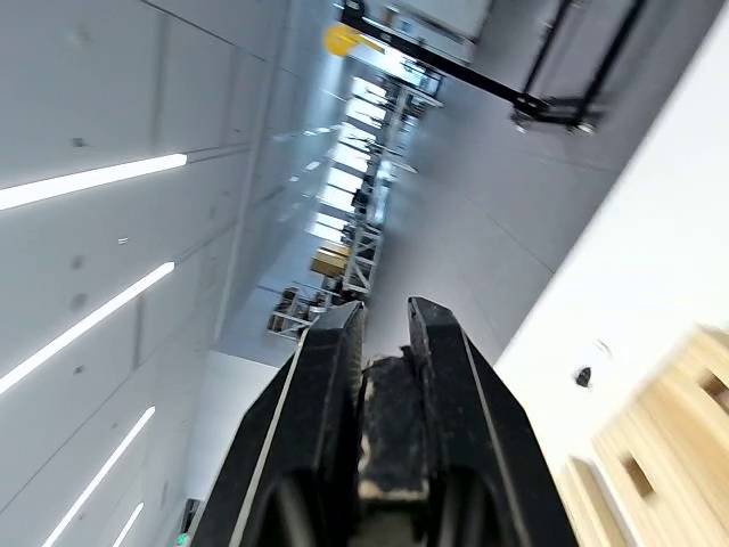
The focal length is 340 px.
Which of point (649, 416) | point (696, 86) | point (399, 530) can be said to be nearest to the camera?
point (399, 530)

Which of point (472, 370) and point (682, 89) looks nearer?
point (472, 370)

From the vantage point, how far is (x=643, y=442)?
0.263 m

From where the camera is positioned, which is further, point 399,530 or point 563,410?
point 563,410

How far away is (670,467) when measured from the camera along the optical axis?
0.780ft

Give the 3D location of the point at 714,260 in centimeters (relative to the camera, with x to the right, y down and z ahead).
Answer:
(27.5, -2.5, 28.0)

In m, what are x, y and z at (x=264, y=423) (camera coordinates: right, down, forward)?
(-0.020, 0.023, 0.060)

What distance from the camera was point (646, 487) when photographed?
24.9cm

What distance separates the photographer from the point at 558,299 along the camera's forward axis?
0.447 m

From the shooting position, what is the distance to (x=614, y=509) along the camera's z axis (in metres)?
0.291

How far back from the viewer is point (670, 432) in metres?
0.246

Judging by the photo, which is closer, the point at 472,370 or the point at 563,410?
the point at 472,370

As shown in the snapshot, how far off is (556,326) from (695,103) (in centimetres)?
27.0

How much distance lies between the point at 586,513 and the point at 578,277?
9.98 inches

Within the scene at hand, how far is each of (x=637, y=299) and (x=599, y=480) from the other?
17.4 cm

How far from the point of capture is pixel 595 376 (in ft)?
1.171

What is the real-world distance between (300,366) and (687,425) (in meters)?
0.296

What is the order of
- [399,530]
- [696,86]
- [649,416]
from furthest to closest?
1. [696,86]
2. [649,416]
3. [399,530]

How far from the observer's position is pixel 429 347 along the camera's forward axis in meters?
0.068

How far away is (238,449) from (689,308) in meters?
0.366

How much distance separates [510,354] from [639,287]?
201 mm

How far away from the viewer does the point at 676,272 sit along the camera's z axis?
311 mm

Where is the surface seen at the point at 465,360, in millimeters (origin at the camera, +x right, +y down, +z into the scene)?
(16, 13, 66)
